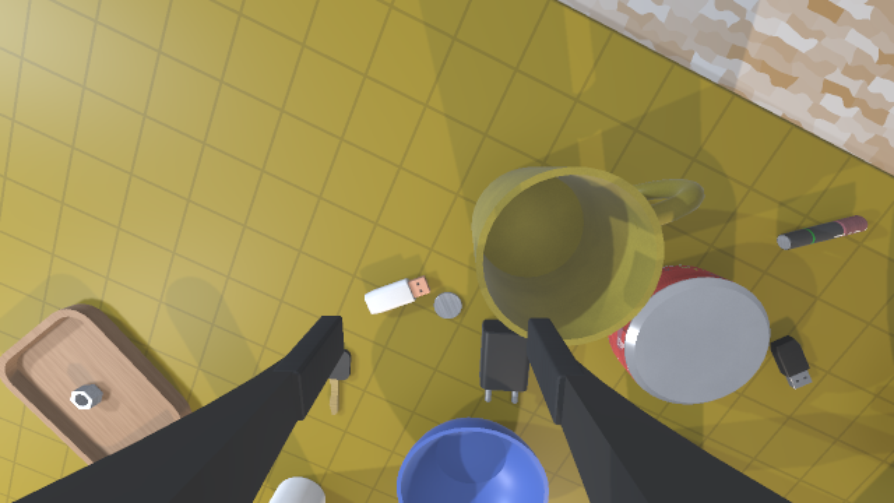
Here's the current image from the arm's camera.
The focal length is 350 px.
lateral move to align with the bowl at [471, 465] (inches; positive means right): +0.9
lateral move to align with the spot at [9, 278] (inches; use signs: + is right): -12.8
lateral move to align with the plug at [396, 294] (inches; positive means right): -1.3
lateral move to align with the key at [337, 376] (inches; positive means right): -3.1
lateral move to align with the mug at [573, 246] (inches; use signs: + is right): +3.4
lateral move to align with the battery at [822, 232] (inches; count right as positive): +9.2
